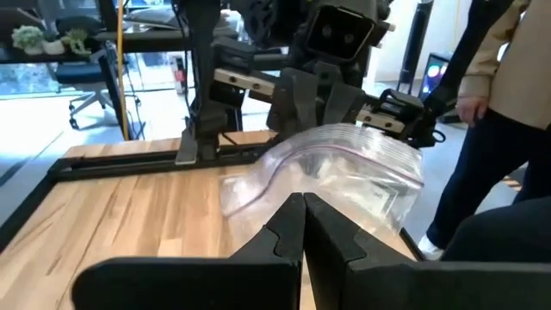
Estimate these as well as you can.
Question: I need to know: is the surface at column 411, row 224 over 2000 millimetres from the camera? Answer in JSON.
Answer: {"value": false}

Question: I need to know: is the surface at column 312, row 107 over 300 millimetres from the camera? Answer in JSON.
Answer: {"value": false}

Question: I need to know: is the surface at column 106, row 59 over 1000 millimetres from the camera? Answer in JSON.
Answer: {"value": true}

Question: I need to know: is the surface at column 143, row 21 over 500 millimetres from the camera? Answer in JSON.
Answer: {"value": true}

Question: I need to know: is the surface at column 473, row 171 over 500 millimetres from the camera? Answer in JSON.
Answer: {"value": true}

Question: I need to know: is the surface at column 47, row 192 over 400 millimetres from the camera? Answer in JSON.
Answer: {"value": true}

